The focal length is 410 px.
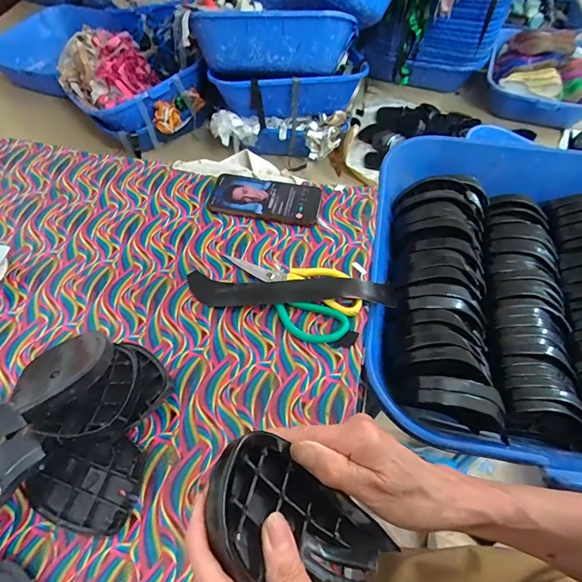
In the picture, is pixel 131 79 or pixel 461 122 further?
pixel 461 122

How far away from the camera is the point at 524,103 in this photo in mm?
2031

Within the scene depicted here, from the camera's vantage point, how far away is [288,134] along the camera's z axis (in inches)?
63.67

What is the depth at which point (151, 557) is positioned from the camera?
0.366m

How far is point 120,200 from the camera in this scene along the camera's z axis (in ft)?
2.045

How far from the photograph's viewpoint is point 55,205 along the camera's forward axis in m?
0.621

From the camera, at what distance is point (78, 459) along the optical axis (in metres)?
0.405

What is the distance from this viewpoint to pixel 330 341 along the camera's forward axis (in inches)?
19.11

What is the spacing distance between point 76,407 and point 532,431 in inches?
24.95

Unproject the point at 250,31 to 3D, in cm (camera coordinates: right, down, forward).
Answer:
(-14.0, -89.3, 140.4)

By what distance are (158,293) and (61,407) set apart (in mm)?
179

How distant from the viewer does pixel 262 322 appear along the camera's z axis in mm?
503

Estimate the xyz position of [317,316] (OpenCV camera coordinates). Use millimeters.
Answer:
(33, 32, 508)

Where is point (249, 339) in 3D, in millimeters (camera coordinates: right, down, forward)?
(-49, 58, 488)

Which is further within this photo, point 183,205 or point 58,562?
point 183,205

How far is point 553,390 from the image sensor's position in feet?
1.938

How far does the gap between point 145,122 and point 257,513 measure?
5.567 feet

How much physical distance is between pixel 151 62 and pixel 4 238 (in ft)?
5.171

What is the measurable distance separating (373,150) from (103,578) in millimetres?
1811

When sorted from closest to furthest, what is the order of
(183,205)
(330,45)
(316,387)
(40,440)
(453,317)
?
(40,440)
(316,387)
(453,317)
(183,205)
(330,45)

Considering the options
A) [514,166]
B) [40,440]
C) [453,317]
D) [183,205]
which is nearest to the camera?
[40,440]

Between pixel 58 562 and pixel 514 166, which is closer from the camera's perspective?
pixel 58 562

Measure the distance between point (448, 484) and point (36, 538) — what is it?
1.219 feet
